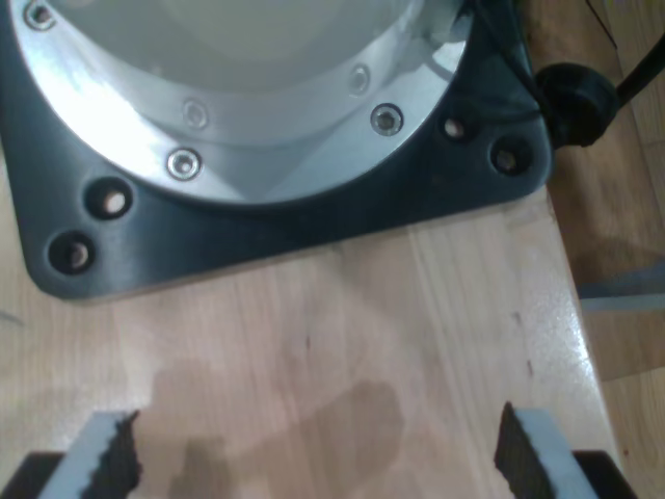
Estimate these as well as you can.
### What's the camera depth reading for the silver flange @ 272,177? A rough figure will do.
7 inches.

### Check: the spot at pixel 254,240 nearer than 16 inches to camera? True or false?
True.

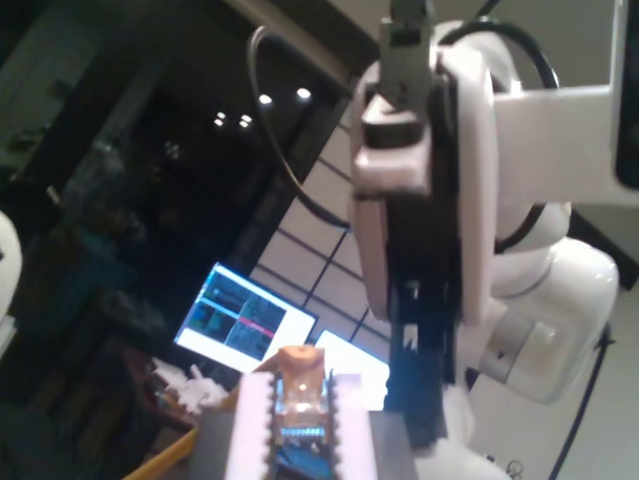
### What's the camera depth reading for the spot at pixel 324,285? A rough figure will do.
104 inches.

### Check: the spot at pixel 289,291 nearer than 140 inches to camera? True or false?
True.

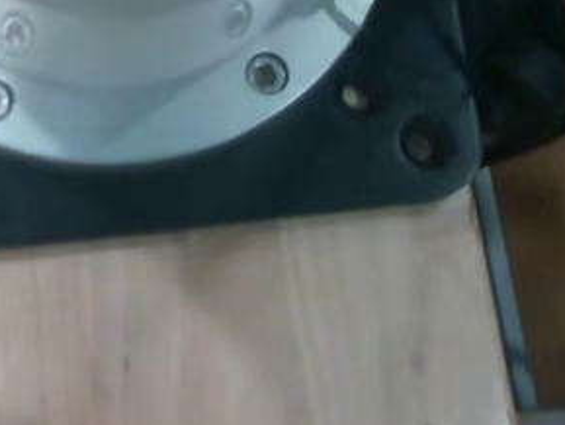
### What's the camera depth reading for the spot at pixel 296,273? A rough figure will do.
10 inches.

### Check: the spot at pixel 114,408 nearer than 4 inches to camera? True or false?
False.

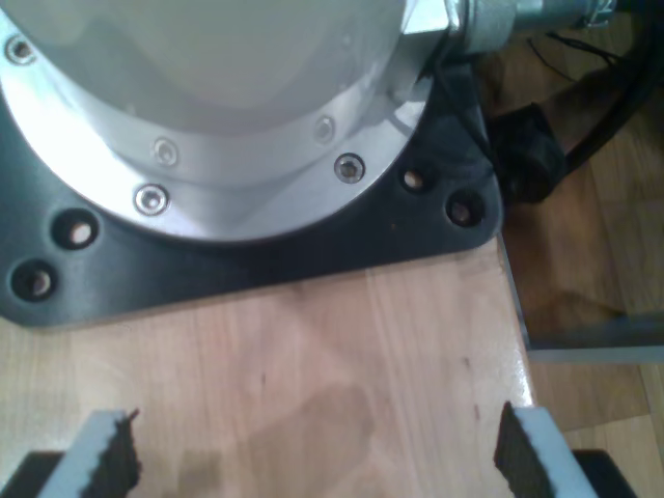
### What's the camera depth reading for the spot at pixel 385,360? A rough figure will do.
7 inches.

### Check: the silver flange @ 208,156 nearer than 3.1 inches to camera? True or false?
False.

